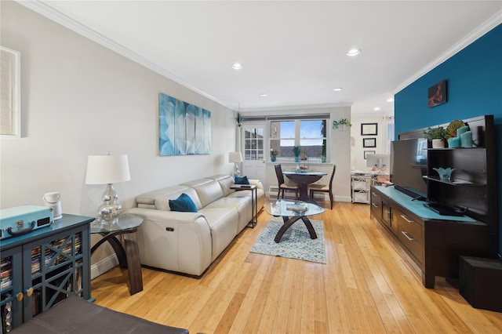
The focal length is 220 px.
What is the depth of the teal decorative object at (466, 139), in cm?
208.8
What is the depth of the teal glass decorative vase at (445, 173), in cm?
235.4
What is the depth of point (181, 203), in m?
2.604
